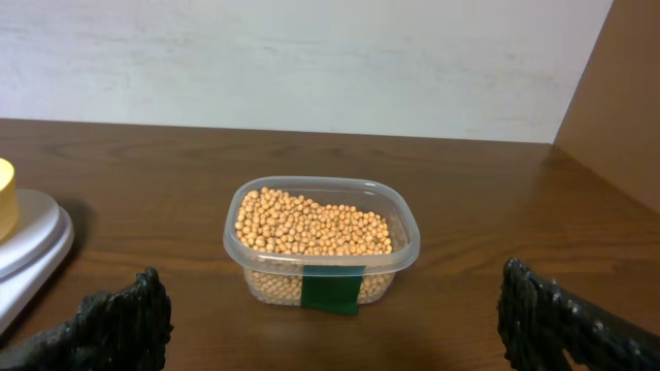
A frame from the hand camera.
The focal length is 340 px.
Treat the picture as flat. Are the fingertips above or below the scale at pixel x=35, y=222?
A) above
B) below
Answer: B)
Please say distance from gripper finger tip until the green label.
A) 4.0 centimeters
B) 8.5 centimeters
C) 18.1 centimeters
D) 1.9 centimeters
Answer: C)
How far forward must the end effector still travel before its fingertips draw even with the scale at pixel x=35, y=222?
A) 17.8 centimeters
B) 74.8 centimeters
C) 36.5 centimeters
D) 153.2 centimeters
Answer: A)
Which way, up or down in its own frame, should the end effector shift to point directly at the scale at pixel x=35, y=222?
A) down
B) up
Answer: A)
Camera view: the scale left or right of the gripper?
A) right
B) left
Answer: B)
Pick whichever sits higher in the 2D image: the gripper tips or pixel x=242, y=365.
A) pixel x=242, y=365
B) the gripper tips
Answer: B)
